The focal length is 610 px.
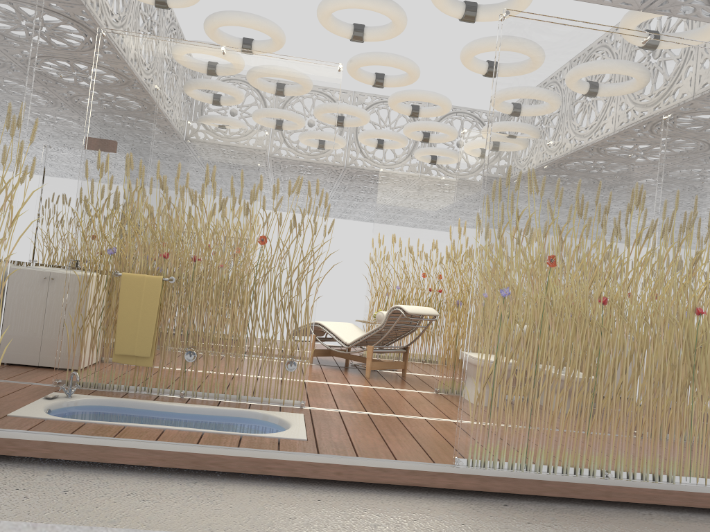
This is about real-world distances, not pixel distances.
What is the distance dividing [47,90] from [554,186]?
15.1 ft

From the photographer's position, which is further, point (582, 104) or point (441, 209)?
point (441, 209)

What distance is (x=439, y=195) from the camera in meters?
8.55

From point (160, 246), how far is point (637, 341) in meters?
3.23

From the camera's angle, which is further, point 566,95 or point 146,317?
point 146,317

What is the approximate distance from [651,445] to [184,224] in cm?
338

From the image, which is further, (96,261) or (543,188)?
(96,261)

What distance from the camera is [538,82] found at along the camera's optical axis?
351 cm

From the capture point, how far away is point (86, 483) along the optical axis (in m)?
3.01

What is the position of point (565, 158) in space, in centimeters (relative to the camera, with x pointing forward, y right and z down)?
(352, 120, -62)

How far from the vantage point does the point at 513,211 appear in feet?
11.4

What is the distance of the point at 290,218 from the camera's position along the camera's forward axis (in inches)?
180

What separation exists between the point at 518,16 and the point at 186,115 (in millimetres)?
2411

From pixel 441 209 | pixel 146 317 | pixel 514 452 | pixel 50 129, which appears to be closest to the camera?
pixel 514 452

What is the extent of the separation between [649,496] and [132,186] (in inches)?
155

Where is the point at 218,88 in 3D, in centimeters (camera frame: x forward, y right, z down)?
(454, -101, -131)

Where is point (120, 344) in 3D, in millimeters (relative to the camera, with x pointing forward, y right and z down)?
(4341, -1657, 556)

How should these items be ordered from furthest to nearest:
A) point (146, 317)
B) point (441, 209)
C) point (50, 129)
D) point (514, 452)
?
point (441, 209), point (50, 129), point (146, 317), point (514, 452)

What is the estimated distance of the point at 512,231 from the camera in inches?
137

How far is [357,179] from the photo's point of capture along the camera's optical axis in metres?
10.6

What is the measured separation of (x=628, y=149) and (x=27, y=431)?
144 inches

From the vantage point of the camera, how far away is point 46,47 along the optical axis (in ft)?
18.3

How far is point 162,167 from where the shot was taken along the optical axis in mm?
4485
